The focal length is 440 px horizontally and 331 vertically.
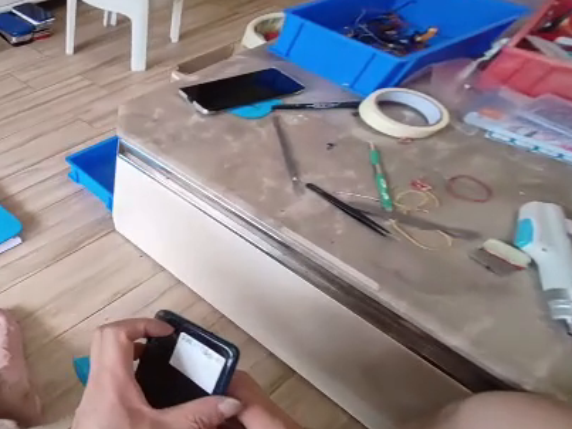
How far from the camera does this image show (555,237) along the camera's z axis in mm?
588

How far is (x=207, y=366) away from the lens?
1.068ft

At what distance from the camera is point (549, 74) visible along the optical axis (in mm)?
750

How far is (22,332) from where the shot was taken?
68.1cm

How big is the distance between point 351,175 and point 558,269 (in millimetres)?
205

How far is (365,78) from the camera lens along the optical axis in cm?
69.1

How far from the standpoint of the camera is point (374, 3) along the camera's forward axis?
838 millimetres

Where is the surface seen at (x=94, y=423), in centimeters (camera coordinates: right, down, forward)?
(-11.5, 17.8, 27.4)

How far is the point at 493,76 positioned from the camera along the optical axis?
0.760 m

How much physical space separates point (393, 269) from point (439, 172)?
196 millimetres

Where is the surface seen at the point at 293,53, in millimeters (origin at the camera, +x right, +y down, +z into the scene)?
(13, -321, 720)

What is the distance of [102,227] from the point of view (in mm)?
878

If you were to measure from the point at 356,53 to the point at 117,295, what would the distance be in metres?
0.640

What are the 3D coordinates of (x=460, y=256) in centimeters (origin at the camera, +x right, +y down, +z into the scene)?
(15.4, 5.3, 56.3)

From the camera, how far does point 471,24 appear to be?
81.1 centimetres
